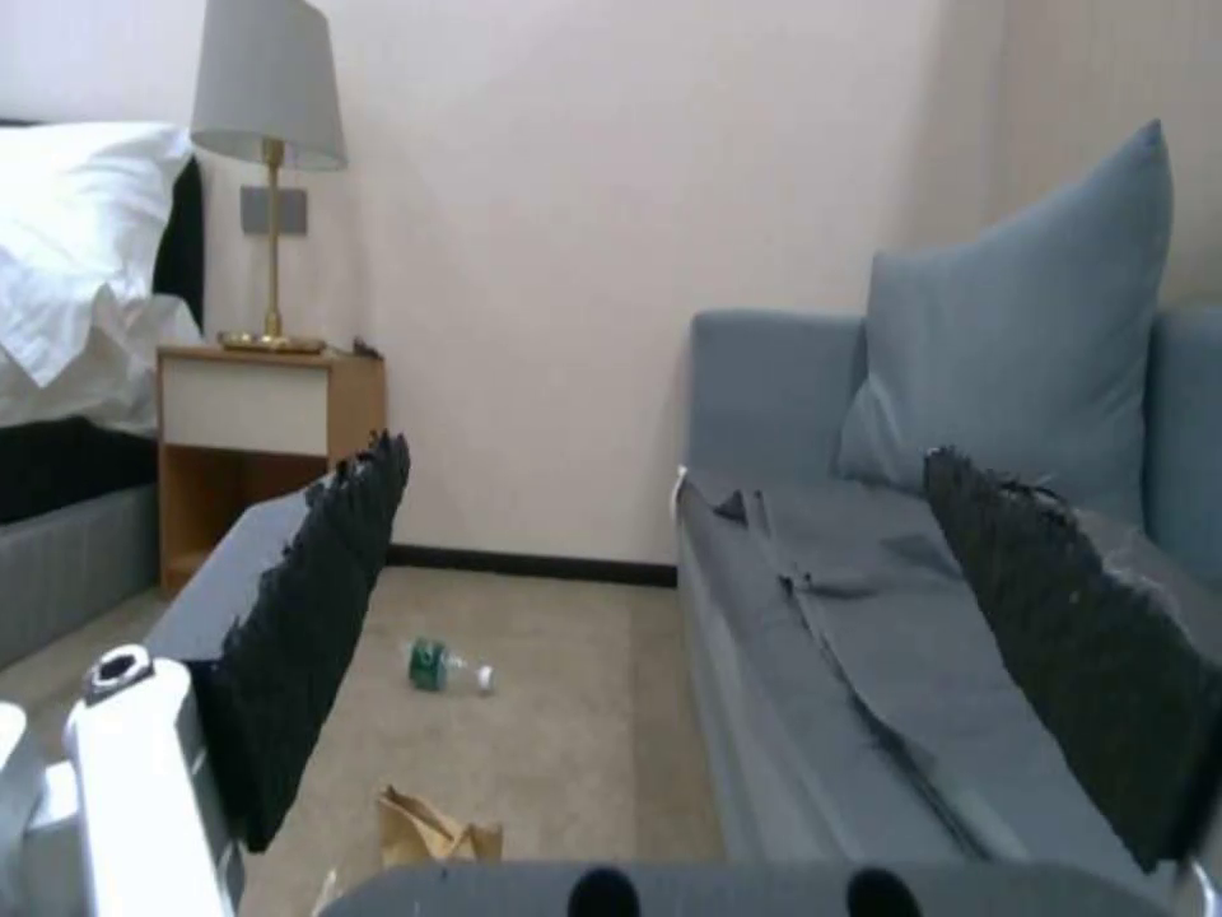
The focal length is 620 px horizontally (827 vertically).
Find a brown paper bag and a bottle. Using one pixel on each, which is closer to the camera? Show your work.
Brown paper bag: pixel (418, 836), depth ~ 74.1 cm
Bottle: pixel (434, 666), depth ~ 115.4 cm
Depths: 74.1 < 115.4
Closer: brown paper bag
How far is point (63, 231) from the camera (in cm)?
136.2
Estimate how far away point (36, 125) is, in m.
1.654
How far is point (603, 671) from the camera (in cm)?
129.3
